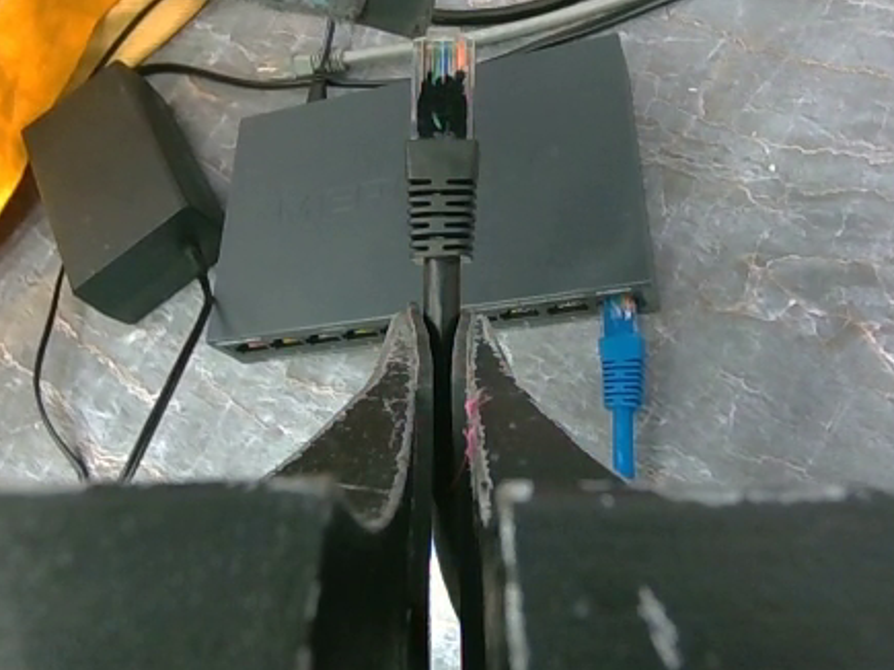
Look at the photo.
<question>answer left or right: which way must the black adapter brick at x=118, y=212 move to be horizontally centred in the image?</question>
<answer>right</answer>
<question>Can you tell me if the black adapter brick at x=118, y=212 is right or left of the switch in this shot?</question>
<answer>left</answer>
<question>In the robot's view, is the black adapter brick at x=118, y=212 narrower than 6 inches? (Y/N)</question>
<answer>Y</answer>
